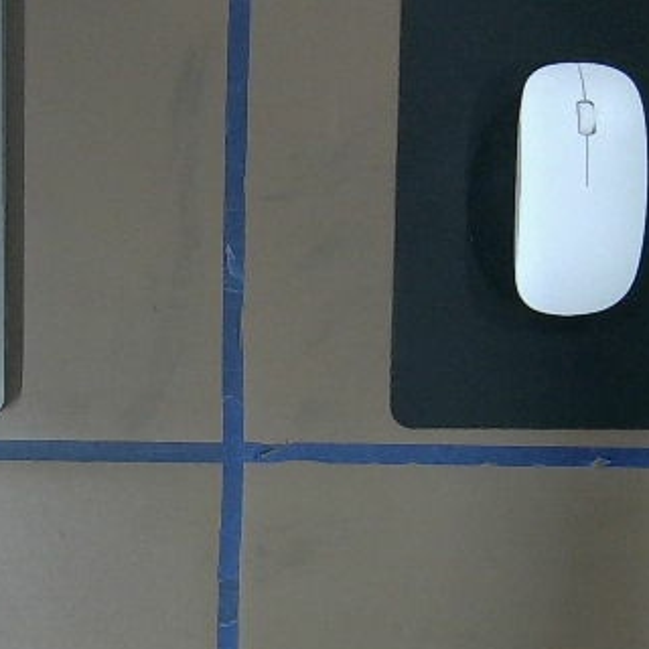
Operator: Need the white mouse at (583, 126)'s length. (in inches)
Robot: About 4 inches
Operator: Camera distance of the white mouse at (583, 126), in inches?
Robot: About 16 inches
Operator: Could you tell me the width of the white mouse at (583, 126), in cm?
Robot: About 6 centimetres
